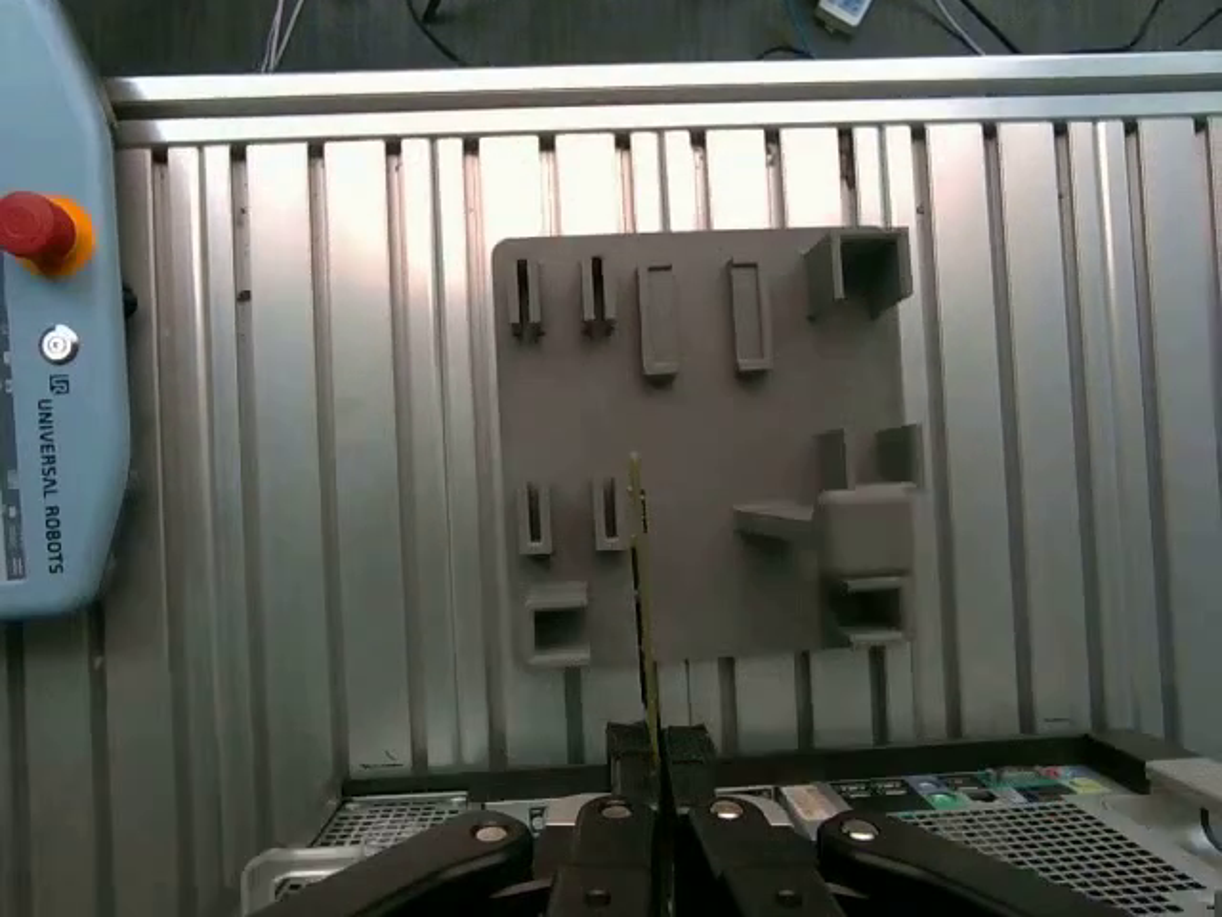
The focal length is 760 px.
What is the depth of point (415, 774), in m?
0.38
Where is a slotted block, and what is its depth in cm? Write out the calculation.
Pixel: (659, 316)
Opposite edges: (656, 266), (661, 378)
Span in the image = √((661 − 656)² + (378 − 266)²) = 112 px
Real span ≈ 5.7 cm
Distance = focal length × real span / span in the image = 760 × 5.7 / 112 = 38.7 cm
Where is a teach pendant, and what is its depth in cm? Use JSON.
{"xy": [48, 440], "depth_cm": 34.0}
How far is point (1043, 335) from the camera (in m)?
0.40
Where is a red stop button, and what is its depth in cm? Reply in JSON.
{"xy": [29, 228], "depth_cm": 32.2}
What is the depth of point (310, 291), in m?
0.39
